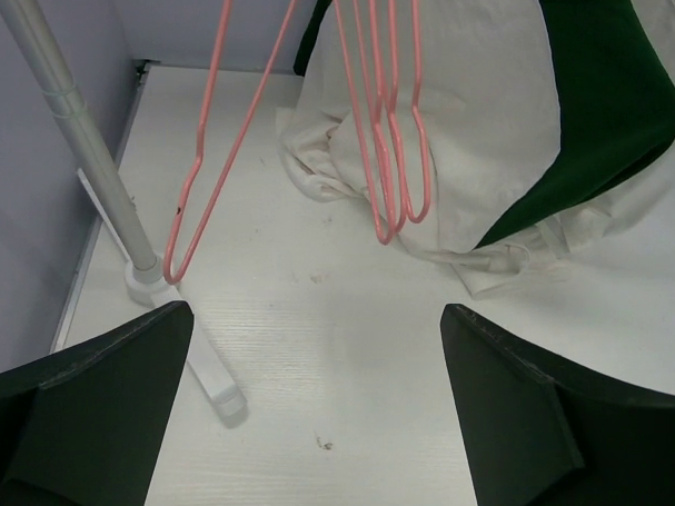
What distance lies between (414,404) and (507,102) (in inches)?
12.89

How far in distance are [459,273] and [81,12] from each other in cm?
57.7

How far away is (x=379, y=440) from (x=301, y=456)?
0.080 meters

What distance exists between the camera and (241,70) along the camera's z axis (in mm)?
713

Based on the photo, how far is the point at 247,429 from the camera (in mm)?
434

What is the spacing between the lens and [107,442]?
9.4 cm

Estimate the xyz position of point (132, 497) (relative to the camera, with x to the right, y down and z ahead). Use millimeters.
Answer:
(-51, 61, 106)

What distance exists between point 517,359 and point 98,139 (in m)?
0.329

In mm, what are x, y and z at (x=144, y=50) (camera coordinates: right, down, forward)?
(-315, -329, 701)

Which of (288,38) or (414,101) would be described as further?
(288,38)

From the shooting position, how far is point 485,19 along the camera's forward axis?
0.417 meters

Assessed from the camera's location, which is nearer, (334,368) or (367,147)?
(334,368)

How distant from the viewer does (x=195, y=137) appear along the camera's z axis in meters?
0.627

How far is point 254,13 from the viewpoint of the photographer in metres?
0.650

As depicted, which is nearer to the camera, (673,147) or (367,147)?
(673,147)

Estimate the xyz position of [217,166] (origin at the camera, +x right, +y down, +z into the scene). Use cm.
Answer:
(-16.7, -12.0, 60.4)

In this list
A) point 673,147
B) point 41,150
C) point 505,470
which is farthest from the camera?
point 41,150

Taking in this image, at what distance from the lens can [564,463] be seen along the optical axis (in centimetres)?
7.0

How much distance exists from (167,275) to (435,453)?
0.339 meters

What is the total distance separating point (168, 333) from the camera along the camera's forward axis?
0.426ft

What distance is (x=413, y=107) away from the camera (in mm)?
566

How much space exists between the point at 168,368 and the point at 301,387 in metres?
0.348

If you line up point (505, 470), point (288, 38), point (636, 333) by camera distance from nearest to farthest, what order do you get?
point (505, 470)
point (636, 333)
point (288, 38)
